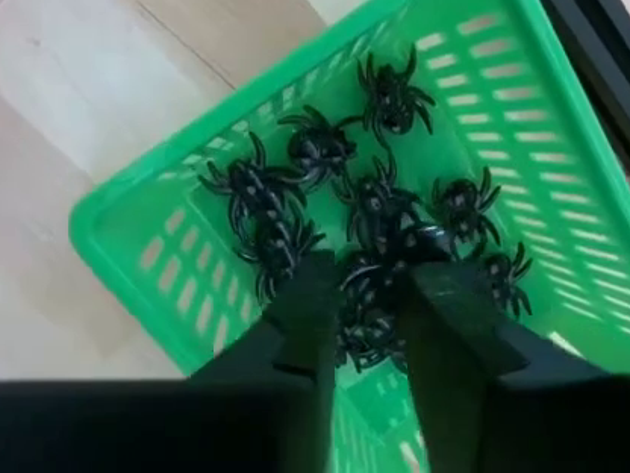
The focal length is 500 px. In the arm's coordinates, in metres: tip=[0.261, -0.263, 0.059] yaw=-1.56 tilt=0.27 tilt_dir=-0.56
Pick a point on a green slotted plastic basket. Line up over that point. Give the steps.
Green slotted plastic basket: at (514, 122)
Where the gripper would land: (336, 231)
Offset right in the image ≈ 0.046 m
Offset up in the image ≈ 0.036 m
Image right, in the arm's axes = (cos(yaw), sin(yaw)) = (cos(-1.56), sin(-1.56)) = (0.011, -1.000)
Image up, in the arm's axes = (-sin(yaw), cos(yaw)) = (1.000, 0.011)
Move = offset right · image right + offset up · image up = 0.046 · (0.011, -1.000) + 0.036 · (1.000, 0.011) = (0.037, -0.046) m
Goal = tip + move = (0.261, -0.263) + (0.037, -0.046) = (0.298, -0.309) m
Length of the move = √(0.037² + (-0.046)²) = 0.059 m
Lined up to begin with (within 0.02 m)? 0.059 ≥ 0.02, so no
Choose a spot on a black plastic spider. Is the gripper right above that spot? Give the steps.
Black plastic spider: at (397, 102)
Where the gripper would land: (336, 231)
Offset right in the image ≈ 0.019 m
Offset up in the image ≈ 0.043 m
Image right, in the arm's axes = (cos(yaw), sin(yaw)) = (cos(-1.56), sin(-1.56)) = (0.011, -1.000)
Image up, in the arm's axes = (-sin(yaw), cos(yaw)) = (1.000, 0.011)
Move = offset right · image right + offset up · image up = 0.019 · (0.011, -1.000) + 0.043 · (1.000, 0.011) = (0.043, -0.019) m
Goal = tip + move = (0.261, -0.263) + (0.043, -0.019) = (0.304, -0.282) m
Length of the move = √(0.043² + (-0.019)²) = 0.047 m
Lined up (within 0.02 m)? 0.047 ≥ 0.02, so no
